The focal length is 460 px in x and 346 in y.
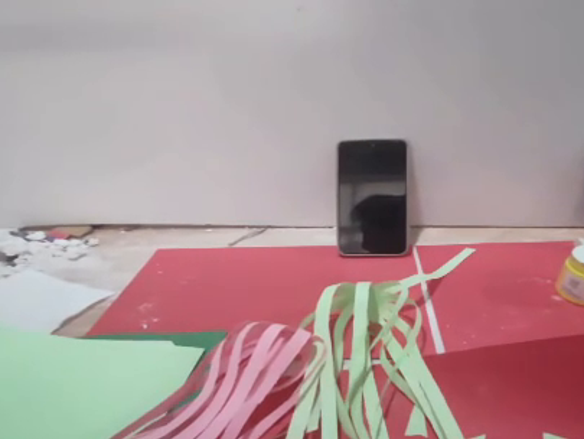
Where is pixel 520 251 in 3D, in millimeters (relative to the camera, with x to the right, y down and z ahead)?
(248, 47, 466)

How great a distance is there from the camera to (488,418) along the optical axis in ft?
0.849

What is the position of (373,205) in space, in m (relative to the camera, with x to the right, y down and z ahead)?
(0.088, -0.019, 0.480)

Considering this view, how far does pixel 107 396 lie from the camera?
0.324 meters

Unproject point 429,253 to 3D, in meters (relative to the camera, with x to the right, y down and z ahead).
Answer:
(0.154, 0.050, 0.489)

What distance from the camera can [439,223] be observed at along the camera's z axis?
0.548 metres

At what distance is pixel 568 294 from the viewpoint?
1.238 ft

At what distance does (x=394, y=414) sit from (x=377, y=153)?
33.0 centimetres

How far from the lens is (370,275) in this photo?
0.464m

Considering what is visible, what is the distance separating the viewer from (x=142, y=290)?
0.469m

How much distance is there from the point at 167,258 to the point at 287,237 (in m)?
0.140

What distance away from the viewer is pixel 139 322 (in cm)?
41.8

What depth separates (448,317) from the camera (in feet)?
1.233

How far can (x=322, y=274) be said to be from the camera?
47.0 centimetres
